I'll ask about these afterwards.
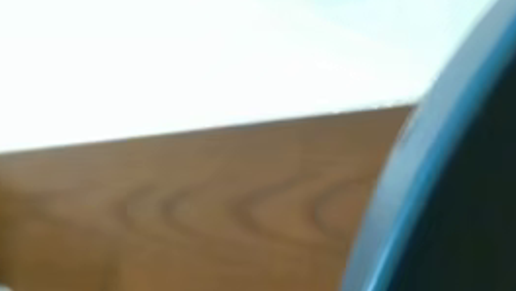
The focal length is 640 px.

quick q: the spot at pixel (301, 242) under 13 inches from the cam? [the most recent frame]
No.
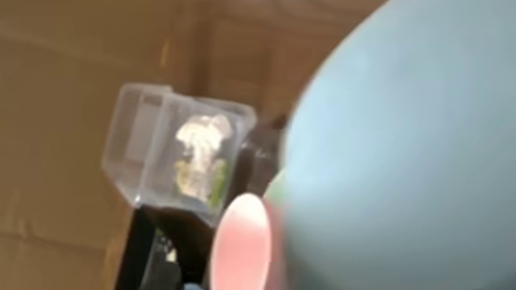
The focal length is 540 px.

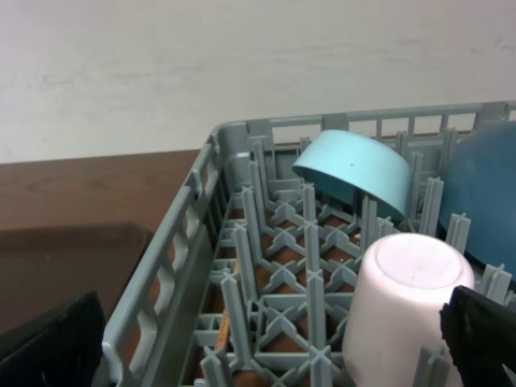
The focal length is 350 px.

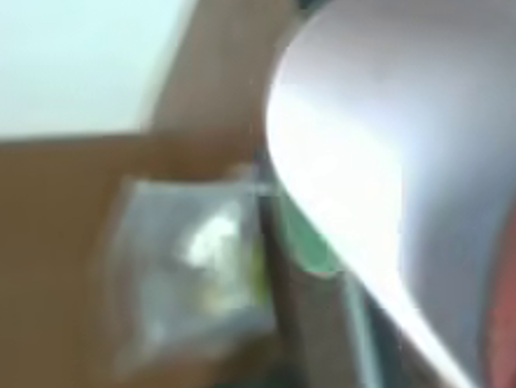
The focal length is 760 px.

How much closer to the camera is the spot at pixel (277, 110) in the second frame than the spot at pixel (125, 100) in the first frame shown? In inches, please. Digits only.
8.0
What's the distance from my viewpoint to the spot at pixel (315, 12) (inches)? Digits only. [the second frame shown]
20.7
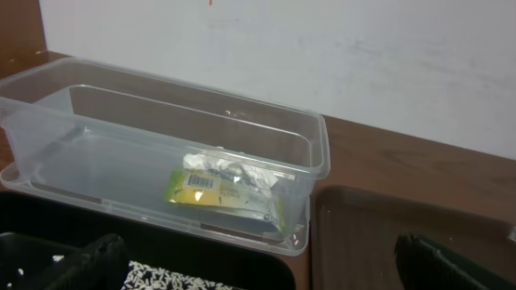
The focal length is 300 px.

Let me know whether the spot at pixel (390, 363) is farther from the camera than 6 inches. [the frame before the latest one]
Yes.
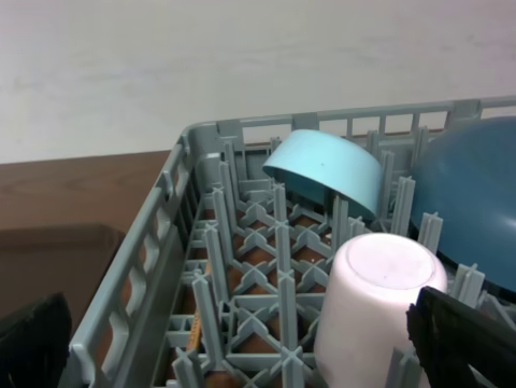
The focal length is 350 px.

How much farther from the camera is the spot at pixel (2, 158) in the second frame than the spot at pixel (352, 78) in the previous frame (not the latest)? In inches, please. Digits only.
17.6
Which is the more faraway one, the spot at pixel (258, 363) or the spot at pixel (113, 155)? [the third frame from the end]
spot at pixel (113, 155)
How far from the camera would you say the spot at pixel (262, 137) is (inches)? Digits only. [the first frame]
26.6
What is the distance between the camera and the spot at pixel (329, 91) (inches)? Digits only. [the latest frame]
22.8
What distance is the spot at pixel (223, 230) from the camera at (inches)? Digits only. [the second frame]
14.2
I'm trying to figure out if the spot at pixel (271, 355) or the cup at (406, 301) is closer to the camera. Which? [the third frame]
cup at (406, 301)
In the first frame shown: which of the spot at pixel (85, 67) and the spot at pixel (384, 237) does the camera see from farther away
spot at pixel (85, 67)
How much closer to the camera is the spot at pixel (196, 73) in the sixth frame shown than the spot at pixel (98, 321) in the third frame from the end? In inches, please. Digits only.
24.2
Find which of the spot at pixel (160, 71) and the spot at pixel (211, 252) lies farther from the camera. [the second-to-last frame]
spot at pixel (160, 71)
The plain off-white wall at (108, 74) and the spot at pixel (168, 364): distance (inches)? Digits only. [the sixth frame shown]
19.0
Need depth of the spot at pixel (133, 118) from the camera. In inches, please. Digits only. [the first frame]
31.3
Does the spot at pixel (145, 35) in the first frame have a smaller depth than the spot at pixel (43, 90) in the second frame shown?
Yes.
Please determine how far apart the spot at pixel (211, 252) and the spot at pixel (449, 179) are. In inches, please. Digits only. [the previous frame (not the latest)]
16.1
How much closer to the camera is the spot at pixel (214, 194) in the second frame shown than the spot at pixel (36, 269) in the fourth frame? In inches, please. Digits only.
22.4
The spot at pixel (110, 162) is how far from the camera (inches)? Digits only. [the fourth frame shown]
48.9
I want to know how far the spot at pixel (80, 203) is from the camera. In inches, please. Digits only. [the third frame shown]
20.5
